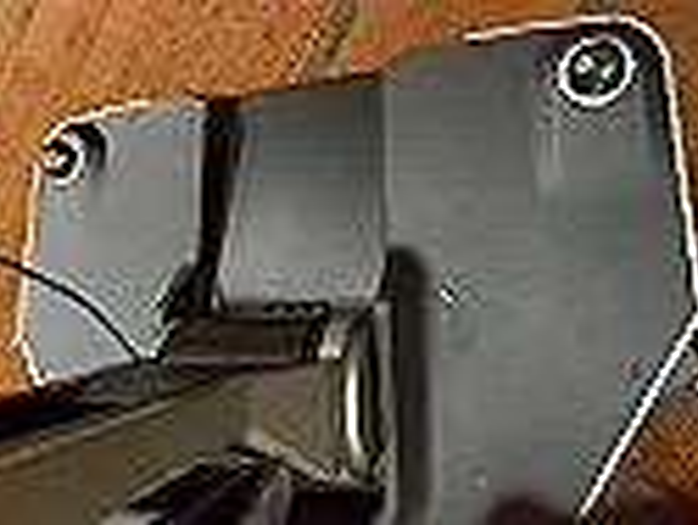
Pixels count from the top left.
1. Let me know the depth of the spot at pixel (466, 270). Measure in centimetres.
39.5 centimetres from the camera.
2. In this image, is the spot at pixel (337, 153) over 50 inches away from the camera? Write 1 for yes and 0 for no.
0
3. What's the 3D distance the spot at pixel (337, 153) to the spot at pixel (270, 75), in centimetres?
Just about 38.0 centimetres.
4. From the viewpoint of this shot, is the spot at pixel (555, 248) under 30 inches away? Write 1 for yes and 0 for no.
1
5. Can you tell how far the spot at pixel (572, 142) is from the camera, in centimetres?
It's 38.2 centimetres away.
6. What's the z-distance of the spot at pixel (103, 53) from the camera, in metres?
Looks like 0.896 metres.
